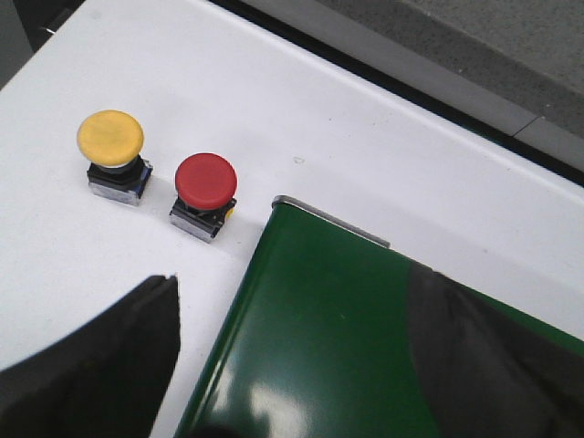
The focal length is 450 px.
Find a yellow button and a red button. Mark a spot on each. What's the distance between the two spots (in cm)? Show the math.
Yellow button: at (110, 136), depth ≈ 27.3 cm
Red button: at (205, 180), depth ≈ 27.7 cm
Offset across the image ≈ 6.2 cm
Depth offset = 27.7 − 27.3 = 0.4 cm
Distance = √(offset across the image² + depth offset²) = √(6.2² + 0.4²) = 6.2 cm
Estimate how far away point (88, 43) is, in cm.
37.9
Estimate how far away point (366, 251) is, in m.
0.290
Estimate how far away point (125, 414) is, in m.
0.083
